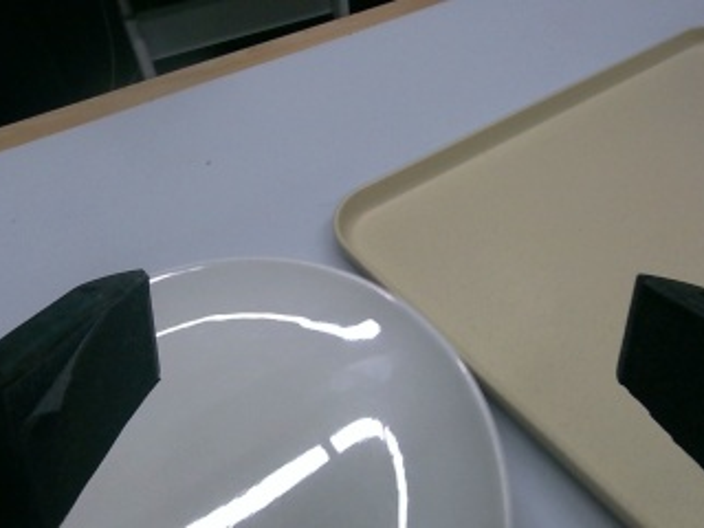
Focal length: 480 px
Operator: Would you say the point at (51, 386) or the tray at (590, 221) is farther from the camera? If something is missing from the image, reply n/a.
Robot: the tray at (590, 221)
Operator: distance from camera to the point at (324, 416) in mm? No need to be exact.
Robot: 181 mm
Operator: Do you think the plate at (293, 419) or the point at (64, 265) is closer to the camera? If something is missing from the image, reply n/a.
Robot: the plate at (293, 419)
